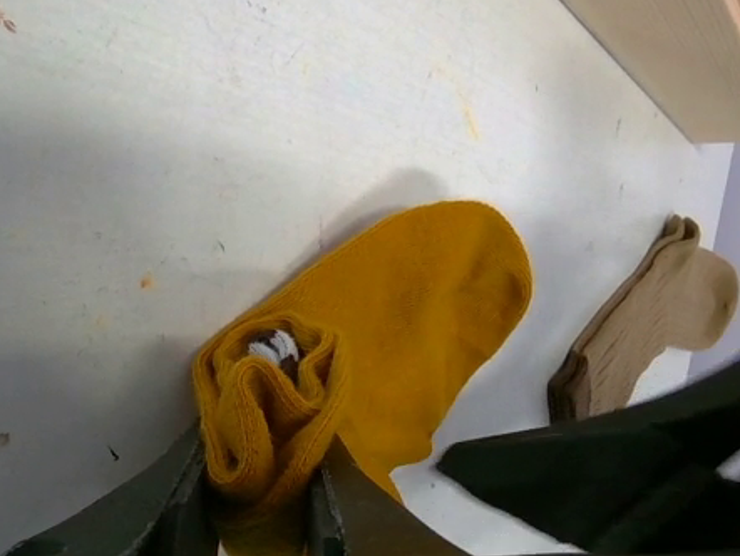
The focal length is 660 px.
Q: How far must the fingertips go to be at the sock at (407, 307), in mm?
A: Around 64mm.
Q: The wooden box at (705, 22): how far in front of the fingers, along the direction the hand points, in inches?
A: Around 7.5in.
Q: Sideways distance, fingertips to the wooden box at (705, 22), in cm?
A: 17.0cm right.
